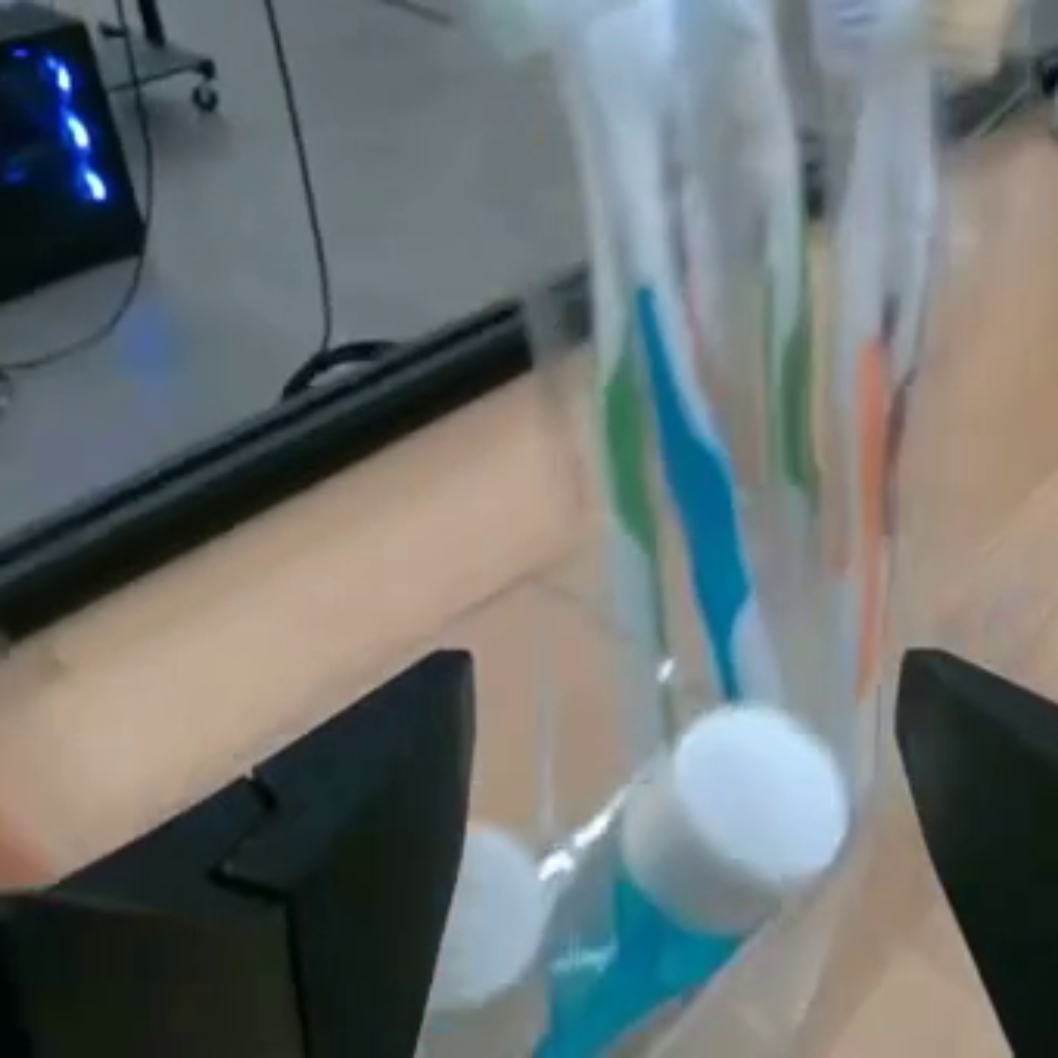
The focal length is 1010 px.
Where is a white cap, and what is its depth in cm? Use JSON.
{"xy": [739, 813], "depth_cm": 11.8}
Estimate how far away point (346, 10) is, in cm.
362.6
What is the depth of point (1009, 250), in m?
0.431
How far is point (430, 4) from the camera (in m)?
3.683
